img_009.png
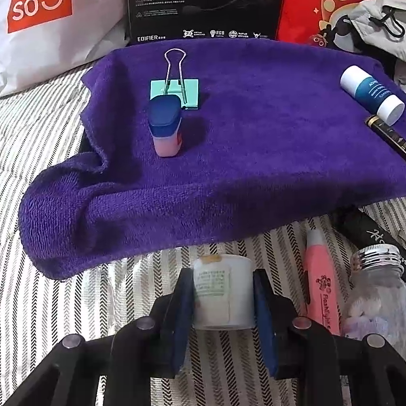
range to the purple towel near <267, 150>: 18 cm
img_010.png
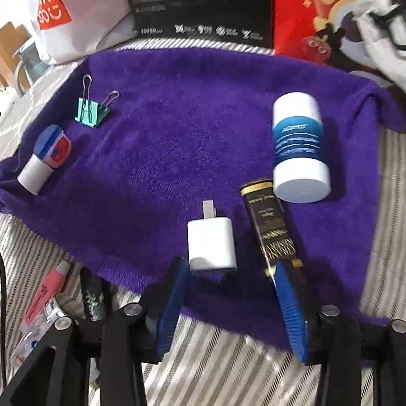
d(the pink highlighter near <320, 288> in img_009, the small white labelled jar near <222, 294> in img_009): 5 cm
